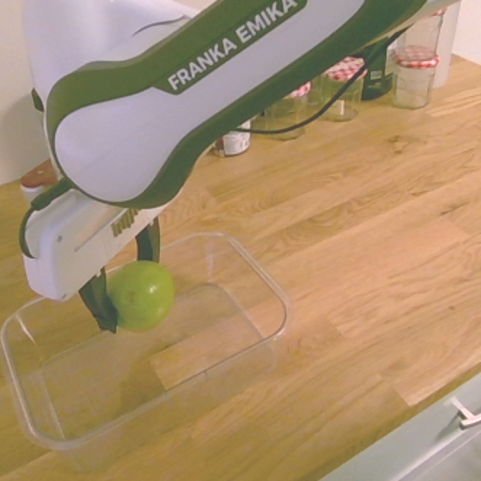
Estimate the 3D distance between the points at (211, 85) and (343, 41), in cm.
7.2
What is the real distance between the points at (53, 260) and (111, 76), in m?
0.20
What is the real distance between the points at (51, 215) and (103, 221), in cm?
5.5
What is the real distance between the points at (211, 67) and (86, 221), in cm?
23.3
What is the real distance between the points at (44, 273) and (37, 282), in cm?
1.6
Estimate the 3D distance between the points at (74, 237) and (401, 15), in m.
0.32
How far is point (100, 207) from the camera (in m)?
0.49
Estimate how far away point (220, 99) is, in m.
0.31
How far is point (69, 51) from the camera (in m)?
0.41
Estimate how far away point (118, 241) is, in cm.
52.8
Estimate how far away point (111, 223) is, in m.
0.51
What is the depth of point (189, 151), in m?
0.33
